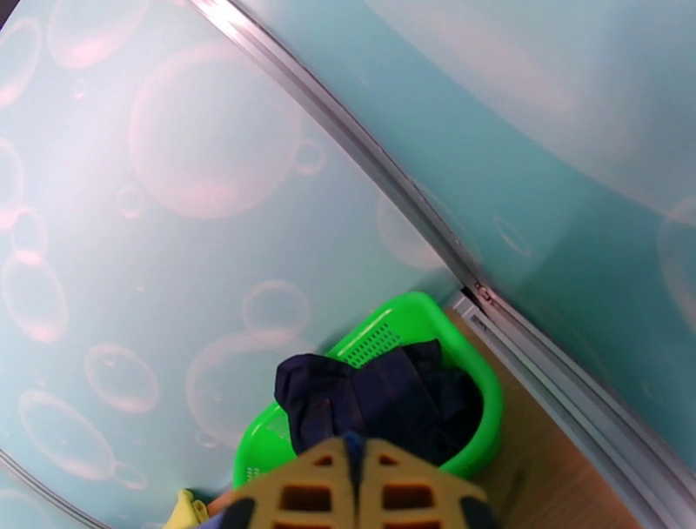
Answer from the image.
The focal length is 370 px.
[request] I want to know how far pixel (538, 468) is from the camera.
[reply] The camera is 11.0 inches from pixel (538, 468).
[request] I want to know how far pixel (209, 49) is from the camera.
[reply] The camera is 14.8 inches from pixel (209, 49).
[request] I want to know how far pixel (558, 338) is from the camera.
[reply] The camera is 15.3 inches from pixel (558, 338).
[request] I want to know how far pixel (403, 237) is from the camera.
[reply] The camera is 20.9 inches from pixel (403, 237).
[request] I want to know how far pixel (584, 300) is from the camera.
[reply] The camera is 9.6 inches from pixel (584, 300).
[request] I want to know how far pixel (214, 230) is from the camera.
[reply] The camera is 18.5 inches from pixel (214, 230).
